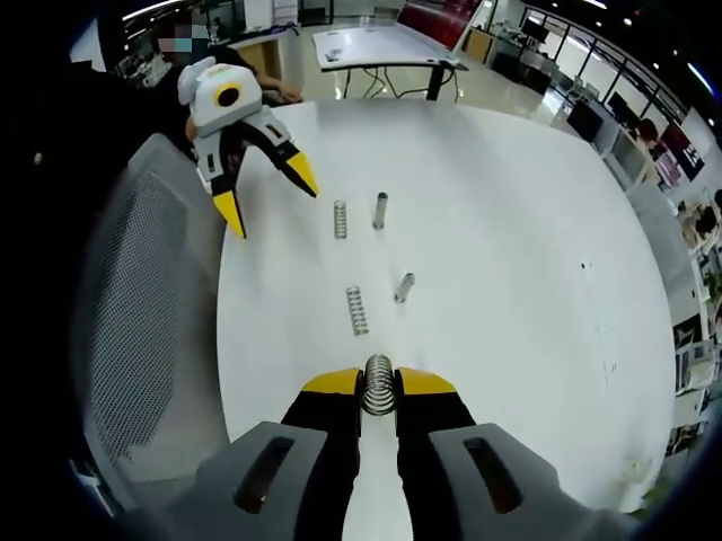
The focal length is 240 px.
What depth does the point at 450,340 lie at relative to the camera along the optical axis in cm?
25.2

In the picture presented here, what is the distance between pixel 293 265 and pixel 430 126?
0.393m

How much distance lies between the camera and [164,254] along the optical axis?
21.2cm

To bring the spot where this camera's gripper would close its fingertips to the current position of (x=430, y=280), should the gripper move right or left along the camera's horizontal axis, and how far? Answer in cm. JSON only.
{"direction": "right", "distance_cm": 6.9}

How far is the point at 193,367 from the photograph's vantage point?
0.705ft

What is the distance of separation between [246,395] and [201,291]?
0.156m

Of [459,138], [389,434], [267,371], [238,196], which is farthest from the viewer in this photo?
[459,138]

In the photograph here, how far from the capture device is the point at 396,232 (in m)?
0.308

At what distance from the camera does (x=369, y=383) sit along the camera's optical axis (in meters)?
0.108

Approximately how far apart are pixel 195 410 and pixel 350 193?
14.10 inches

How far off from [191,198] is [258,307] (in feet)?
0.648

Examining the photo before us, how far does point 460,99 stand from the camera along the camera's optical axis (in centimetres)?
206.9

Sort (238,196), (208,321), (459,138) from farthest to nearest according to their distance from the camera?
1. (459,138)
2. (238,196)
3. (208,321)

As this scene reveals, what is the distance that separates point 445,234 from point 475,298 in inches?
3.71

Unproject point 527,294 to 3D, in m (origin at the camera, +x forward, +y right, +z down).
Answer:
(0.282, 0.220, 0.041)

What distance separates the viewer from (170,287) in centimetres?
21.6

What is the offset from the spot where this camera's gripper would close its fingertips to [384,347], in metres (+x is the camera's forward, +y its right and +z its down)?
(0.120, 0.011, 0.026)

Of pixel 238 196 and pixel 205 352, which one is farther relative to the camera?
pixel 238 196

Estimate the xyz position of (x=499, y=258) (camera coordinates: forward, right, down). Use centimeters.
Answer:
(30.2, 18.1, -1.0)

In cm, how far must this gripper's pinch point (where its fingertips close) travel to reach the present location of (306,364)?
13.6

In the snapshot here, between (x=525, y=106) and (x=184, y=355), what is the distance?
4.200m

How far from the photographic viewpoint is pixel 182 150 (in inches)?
9.06

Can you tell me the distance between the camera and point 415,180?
0.352 m

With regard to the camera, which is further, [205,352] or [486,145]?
[486,145]

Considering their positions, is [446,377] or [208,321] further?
[208,321]

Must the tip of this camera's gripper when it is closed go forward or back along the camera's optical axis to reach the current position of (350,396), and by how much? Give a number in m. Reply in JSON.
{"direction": "back", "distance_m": 0.044}

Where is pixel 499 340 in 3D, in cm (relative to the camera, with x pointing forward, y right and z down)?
(25.3, 15.9, 9.2)
